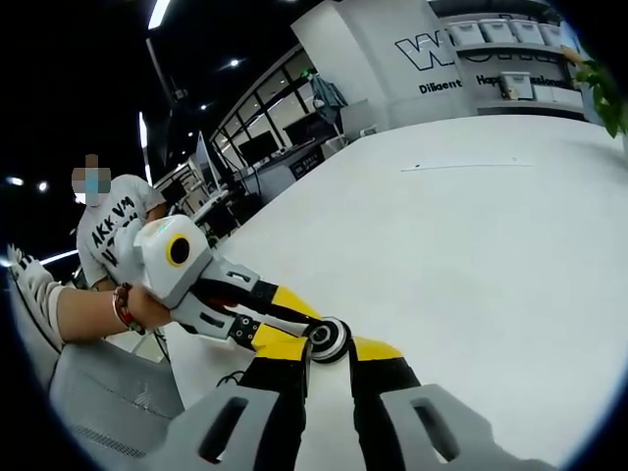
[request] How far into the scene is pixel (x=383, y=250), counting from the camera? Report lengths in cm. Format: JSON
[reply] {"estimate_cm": 24.4}
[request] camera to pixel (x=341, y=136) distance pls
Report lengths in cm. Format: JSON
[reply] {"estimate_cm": 222.0}
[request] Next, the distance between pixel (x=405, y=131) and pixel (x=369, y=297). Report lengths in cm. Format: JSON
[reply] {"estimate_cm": 81.6}
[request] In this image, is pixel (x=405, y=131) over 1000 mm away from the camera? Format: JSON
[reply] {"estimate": false}
